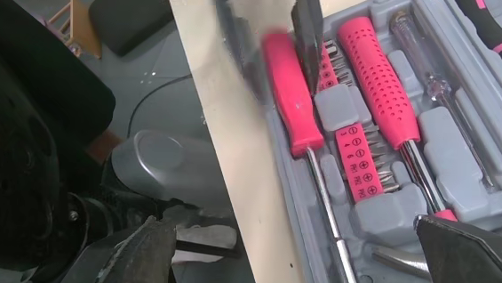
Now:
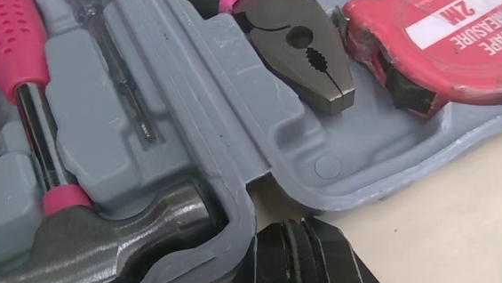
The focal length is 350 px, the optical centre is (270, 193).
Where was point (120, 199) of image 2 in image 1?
[478, 223]
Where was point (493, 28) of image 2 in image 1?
out of view
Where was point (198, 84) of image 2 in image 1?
out of view
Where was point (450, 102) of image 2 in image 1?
out of view
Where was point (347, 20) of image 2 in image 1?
out of view
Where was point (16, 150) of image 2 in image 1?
[406, 182]
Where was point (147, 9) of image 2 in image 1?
[491, 96]
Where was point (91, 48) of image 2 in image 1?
[449, 119]
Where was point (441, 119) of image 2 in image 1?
out of view
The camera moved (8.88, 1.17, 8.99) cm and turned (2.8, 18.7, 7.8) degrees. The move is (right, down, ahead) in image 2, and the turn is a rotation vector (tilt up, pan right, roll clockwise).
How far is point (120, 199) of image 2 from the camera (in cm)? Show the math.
In image 1: (478, 223)
Lens distortion: small
Corrected for the turn = (478, 223) rotated by (-2.8, -18.7, -7.8) degrees = (348, 218)
Disparity in x = 348 - 120 = 228 px
Pixels from centre = 348 - 270 = 78 px
Depth = (focal length * move right - pixels from centre * move ahead) / disparity = (350 * 8.88 - 78 * 8.99) / 228 = (3108 - 701.22) / 228 = 2406.78 / 228 = 10.6 cm
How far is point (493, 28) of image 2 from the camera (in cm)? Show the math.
In image 1: out of view, so can't triangulate
Estimated depth ~ 11.0 cm
